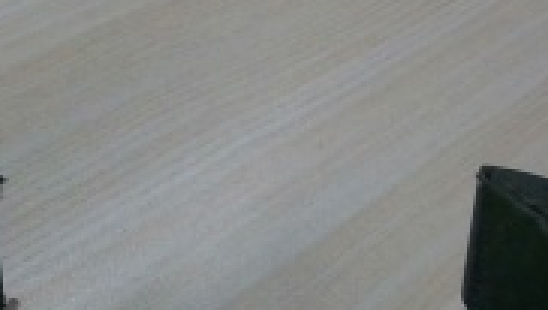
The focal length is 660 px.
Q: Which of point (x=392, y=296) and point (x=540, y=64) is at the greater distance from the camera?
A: point (x=540, y=64)
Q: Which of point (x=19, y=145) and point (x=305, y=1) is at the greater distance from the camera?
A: point (x=305, y=1)
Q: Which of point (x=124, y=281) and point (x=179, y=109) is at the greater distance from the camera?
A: point (x=179, y=109)
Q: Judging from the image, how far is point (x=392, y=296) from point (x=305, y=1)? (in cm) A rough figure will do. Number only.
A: 9
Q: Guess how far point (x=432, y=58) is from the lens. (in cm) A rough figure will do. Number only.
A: 20
